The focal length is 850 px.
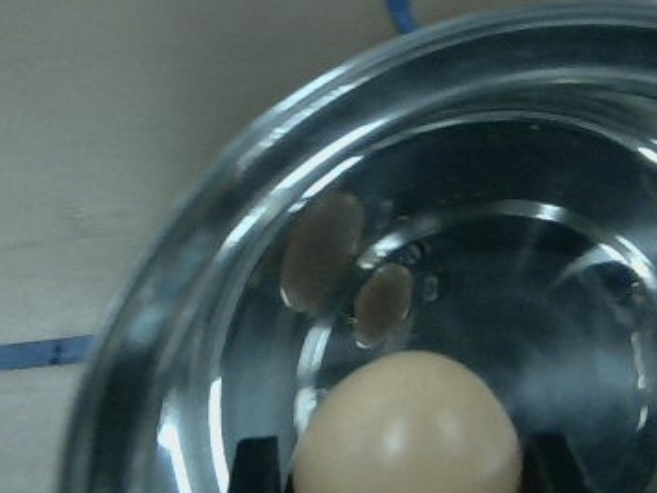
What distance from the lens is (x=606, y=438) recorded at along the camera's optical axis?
0.263 meters

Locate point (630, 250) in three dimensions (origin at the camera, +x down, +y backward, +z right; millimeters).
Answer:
(1, -258, 91)

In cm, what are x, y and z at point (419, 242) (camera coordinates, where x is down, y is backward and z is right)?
(-0.1, -25.8, 2.8)

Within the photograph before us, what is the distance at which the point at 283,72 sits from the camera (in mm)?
293

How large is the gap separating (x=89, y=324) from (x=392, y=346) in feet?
0.361

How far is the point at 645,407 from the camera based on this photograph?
25.9cm

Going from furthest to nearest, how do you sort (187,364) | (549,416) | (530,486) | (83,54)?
1. (83,54)
2. (549,416)
3. (187,364)
4. (530,486)

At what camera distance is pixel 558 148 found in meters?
0.253

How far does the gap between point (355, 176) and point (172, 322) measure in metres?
0.063

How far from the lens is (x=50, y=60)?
29.1 cm

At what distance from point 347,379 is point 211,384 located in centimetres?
9.9

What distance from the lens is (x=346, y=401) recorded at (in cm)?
15.1

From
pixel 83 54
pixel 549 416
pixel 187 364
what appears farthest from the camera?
pixel 83 54

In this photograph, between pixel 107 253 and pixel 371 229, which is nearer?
pixel 371 229

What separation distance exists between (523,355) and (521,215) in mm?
44

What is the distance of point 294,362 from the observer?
261 mm

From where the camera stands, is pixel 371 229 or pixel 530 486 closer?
pixel 530 486

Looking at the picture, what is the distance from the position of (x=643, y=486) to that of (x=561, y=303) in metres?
0.059

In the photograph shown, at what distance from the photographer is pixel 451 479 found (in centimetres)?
14.3

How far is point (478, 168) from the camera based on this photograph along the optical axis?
25.1 cm

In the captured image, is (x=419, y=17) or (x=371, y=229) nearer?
(x=371, y=229)

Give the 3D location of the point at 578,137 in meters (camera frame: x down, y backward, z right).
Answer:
(-0.033, -0.254, 0.075)

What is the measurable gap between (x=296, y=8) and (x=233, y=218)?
102 mm
